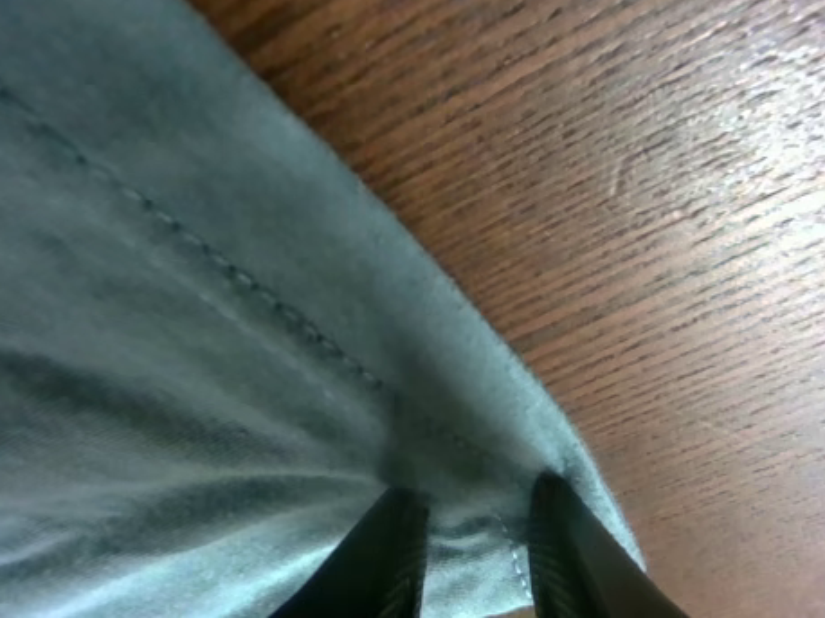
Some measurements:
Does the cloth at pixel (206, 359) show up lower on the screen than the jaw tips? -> No.
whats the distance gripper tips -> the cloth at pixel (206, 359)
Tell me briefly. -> 4.8 cm from the fingertips.
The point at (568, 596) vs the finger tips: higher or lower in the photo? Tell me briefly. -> In the photo, the point at (568, 596) appears lower than the finger tips.
